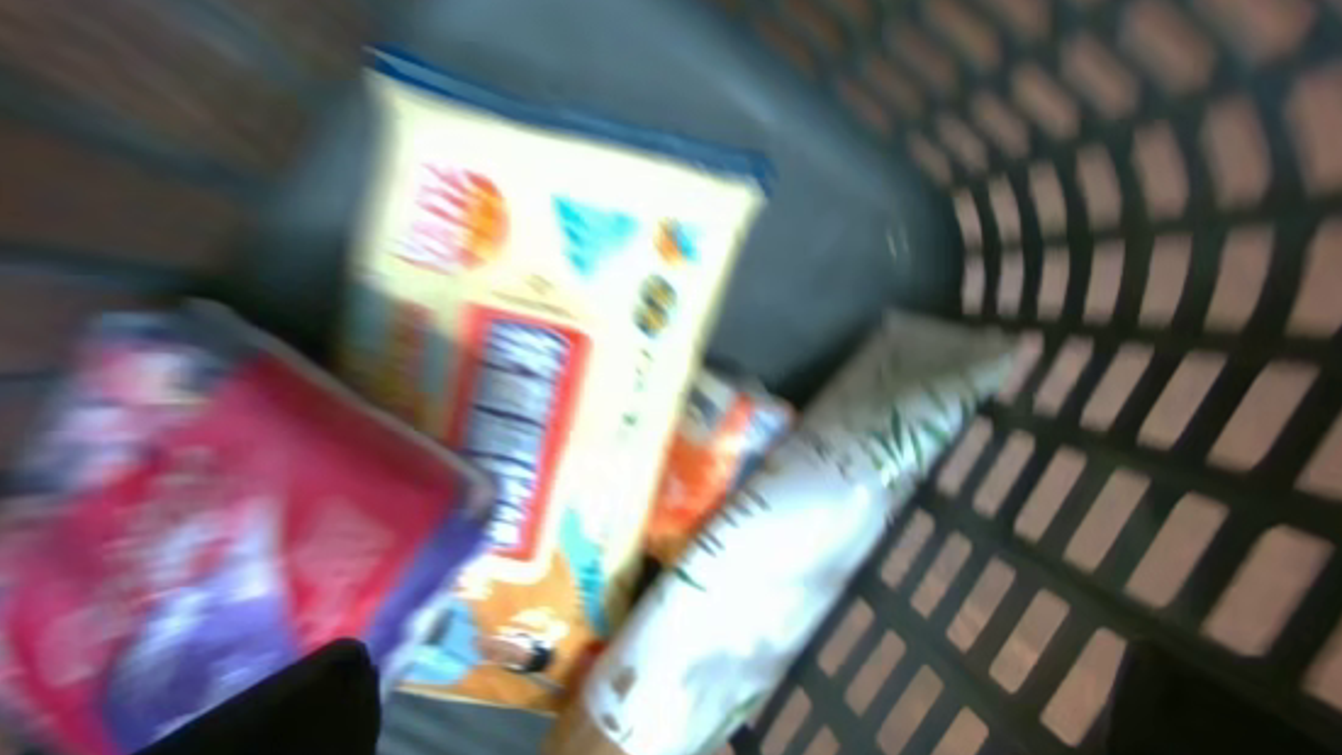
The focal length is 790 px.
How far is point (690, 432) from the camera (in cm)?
28.5
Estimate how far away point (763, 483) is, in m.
0.275
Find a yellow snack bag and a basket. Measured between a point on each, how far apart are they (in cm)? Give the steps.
Yellow snack bag: at (556, 227), depth ~ 27.4 cm
Basket: at (1145, 161), depth ~ 21.6 cm
Offset across the image ~ 17.5 cm
Depth offset = 27.4 - 21.6 = 5.8 cm
Total distance = sqrt(offset across the image**2 + depth offset**2) = sqrt(17.5**2 + 5.8**2) = 18.4 cm
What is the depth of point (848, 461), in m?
0.271
